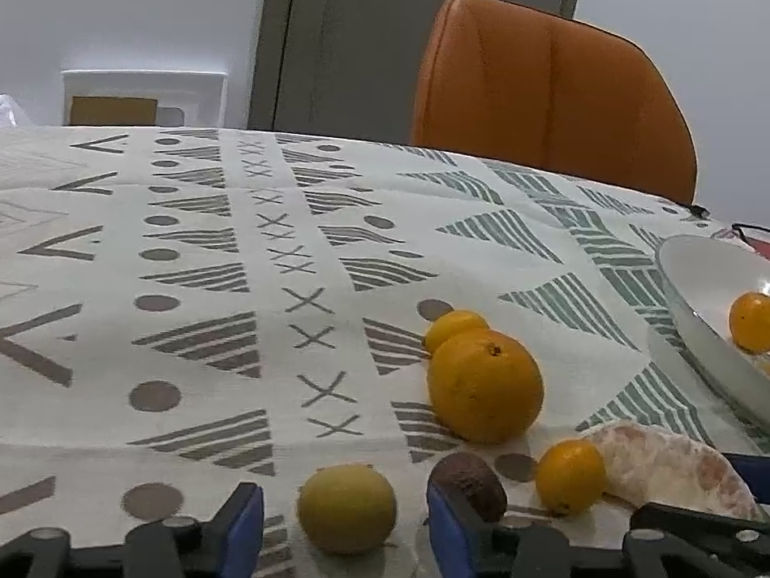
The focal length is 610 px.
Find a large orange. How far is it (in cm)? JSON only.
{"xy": [483, 380], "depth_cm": 20.5}
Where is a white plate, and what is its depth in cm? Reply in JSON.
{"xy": [703, 274], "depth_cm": 34.2}
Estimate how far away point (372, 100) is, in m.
1.612
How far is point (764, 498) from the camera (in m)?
0.189
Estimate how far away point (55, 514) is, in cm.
15.9
